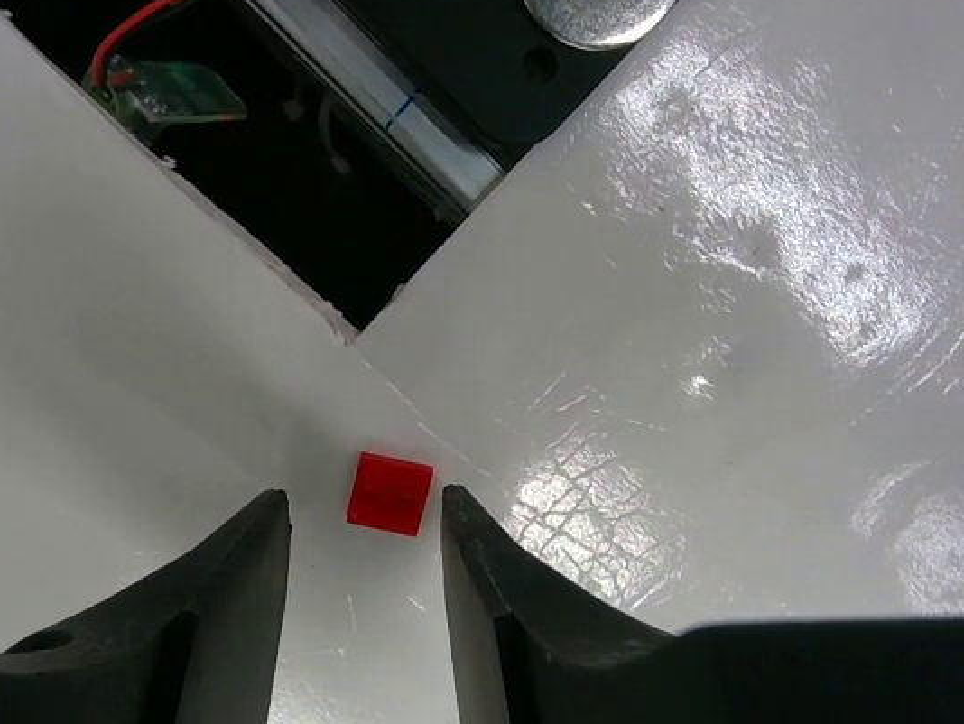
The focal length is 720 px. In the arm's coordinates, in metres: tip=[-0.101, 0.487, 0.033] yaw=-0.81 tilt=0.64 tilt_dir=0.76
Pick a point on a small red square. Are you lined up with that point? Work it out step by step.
Small red square: pixel (392, 488)
Going straight down, the gripper lands at: (366, 489)
Gap right in the image ~ 0.006 m
Gap up in the image ~ 0.000 m
Image right, in the arm's axes = (cos(yaw), sin(yaw)) = (cos(-0.81), sin(-0.81)) = (0.689, -0.724)
Image up, in the arm's axes = (-sin(yaw), cos(yaw)) = (0.724, 0.689)
Move = gap right * image right + gap up * image up = 0.006 * (0.689, -0.724) + 0.000 * (0.724, 0.689) = (0.004, -0.004) m
Goal = tip + move = (-0.101, 0.487) + (0.004, -0.004) = (-0.097, 0.483) m
Length of the move = sqrt(0.004**2 + (-0.004)**2) = 0.006 m
Lined up (within 0.02 m)? 0.006 < 0.02, so yes
